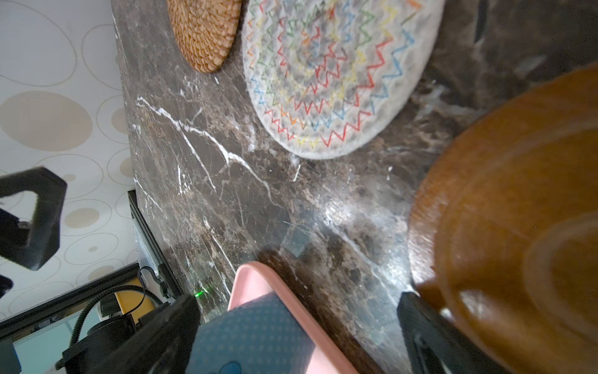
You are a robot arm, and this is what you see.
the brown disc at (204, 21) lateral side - Left
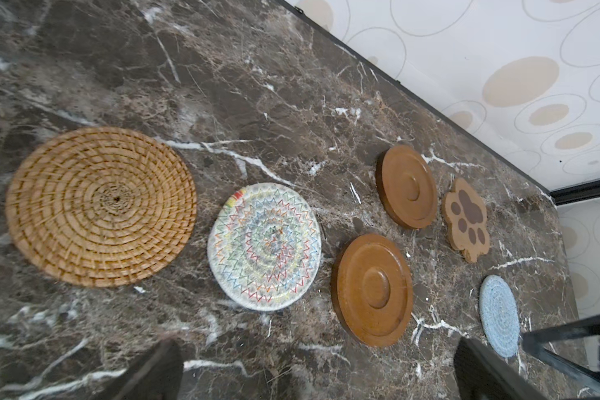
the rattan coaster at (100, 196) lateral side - Left
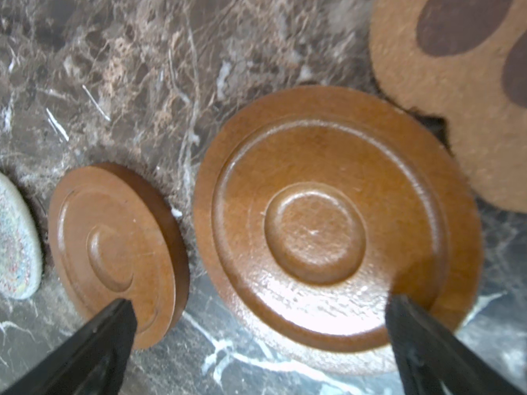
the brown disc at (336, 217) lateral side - Right
